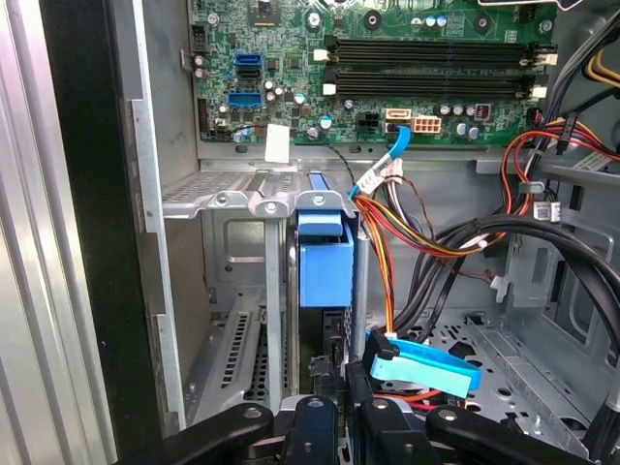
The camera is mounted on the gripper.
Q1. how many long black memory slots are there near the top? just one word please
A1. two

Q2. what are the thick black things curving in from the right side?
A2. that's a bundle of black cables.

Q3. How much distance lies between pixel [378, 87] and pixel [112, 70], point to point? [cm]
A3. 19.2

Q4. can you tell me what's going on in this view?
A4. it's the inside of an open computer case, with a green circuit board at the top and a metal frame holding a blue plastic part in the middle. colourful wires and black cables run down the right, and a light blue plastic piece sits lower down. the black gripper is reaching in from the bottom.

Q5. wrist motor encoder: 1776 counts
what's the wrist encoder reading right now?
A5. 1776 counts

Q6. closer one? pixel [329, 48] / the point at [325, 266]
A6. point at [325, 266]

